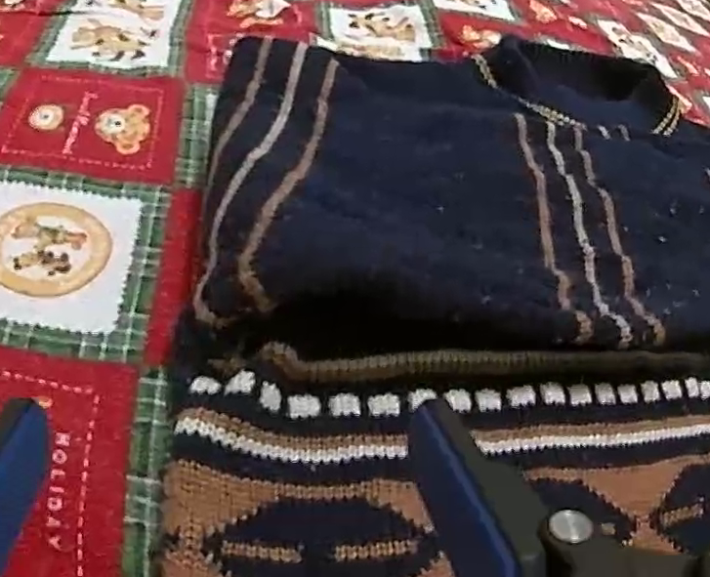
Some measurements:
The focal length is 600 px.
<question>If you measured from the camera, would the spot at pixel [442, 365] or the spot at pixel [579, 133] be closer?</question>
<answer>the spot at pixel [442, 365]</answer>
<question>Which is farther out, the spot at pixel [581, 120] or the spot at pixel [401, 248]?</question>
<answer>the spot at pixel [581, 120]</answer>
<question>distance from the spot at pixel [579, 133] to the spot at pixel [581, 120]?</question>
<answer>about 4.1 cm</answer>
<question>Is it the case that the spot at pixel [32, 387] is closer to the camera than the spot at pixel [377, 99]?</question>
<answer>yes</answer>
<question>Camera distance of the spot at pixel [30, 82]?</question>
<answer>about 27.7 cm</answer>
